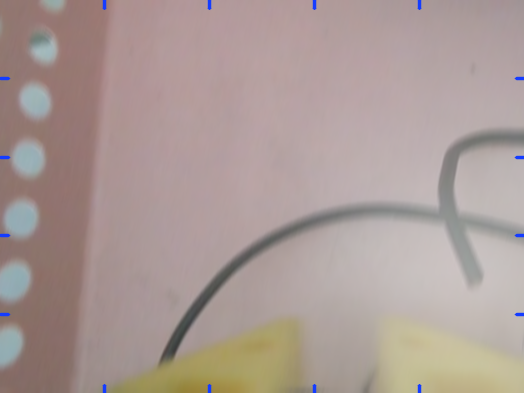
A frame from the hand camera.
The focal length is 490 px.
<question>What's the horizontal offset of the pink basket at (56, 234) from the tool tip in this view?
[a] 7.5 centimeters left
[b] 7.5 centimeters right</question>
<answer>[a]</answer>
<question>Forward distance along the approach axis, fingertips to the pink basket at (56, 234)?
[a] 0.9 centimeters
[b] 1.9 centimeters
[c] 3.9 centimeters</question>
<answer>[c]</answer>
